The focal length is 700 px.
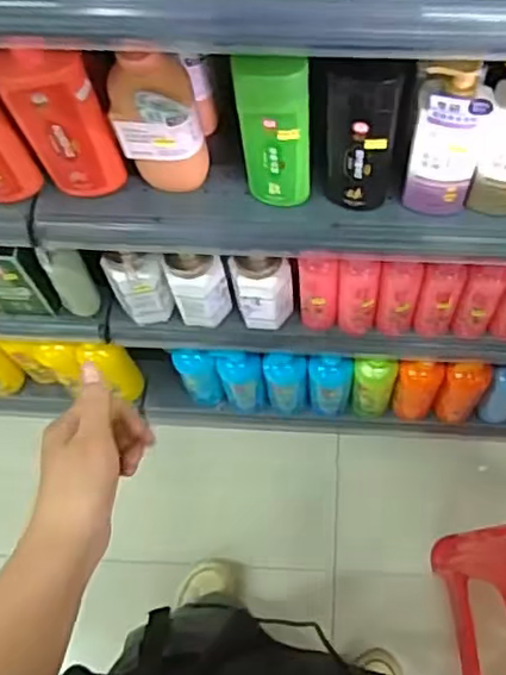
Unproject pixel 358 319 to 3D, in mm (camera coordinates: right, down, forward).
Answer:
(164, -28, 1061)

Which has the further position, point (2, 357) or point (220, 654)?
point (2, 357)

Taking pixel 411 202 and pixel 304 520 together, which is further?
pixel 304 520

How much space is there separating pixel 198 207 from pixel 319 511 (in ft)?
2.609

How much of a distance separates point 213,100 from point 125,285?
32.4 centimetres

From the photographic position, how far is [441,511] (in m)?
1.420

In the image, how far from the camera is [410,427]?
1.421 metres

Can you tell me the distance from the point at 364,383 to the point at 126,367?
0.445m

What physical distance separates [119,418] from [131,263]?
0.523m

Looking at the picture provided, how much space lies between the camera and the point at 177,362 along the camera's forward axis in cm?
126.4

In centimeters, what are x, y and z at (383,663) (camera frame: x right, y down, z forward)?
(25.0, 61.7, 131.7)

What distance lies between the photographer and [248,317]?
1.104 m

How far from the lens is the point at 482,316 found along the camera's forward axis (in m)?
1.021

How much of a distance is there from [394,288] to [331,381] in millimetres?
303

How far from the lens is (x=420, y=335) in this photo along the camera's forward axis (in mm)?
1112

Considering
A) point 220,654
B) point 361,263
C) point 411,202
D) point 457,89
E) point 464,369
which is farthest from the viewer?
point 464,369

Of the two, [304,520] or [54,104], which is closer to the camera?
[54,104]

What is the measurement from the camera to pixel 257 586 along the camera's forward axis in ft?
4.570

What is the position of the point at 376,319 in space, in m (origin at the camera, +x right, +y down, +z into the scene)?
(0.193, -0.028, 1.071)

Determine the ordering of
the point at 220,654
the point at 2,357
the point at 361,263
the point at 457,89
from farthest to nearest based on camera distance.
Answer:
the point at 2,357, the point at 361,263, the point at 457,89, the point at 220,654

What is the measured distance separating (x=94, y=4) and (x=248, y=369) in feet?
2.378

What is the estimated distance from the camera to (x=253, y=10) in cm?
62.7

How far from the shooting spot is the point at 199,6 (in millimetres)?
626
